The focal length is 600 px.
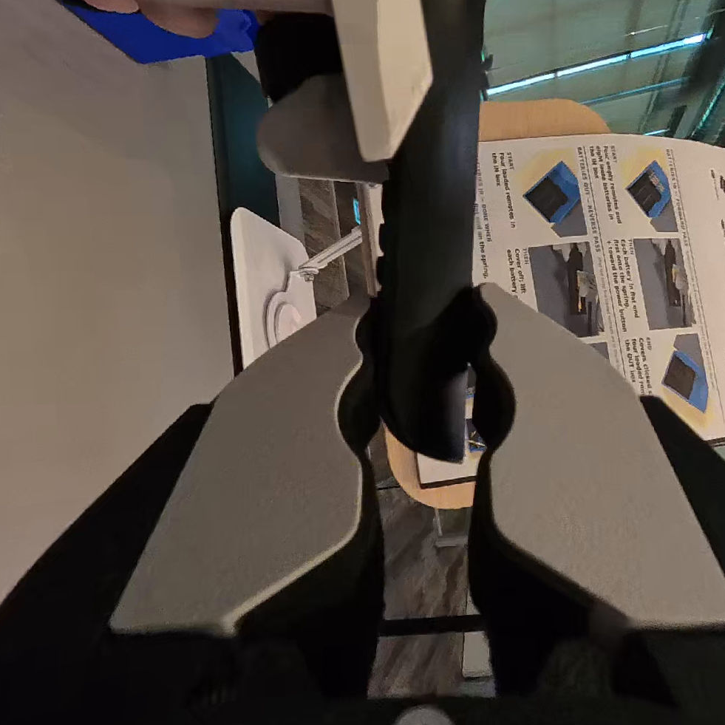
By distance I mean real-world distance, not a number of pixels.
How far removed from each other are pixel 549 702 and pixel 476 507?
1.05 inches

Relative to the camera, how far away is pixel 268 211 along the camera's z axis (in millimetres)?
618

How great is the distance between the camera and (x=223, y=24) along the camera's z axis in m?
0.39

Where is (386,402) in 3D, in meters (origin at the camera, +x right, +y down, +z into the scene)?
(0.006, 0.008, 0.123)

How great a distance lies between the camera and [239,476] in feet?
0.28

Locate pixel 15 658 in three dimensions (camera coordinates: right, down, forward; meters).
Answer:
(-0.034, 0.030, 0.067)

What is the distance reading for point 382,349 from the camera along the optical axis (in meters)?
0.12

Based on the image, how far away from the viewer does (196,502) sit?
0.269 ft

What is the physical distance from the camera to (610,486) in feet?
0.25

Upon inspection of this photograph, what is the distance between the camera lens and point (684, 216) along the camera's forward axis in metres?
0.51

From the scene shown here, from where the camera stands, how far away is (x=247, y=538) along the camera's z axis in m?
0.08

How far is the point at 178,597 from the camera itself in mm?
71

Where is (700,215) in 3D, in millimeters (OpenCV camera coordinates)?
(322, -139, 522)
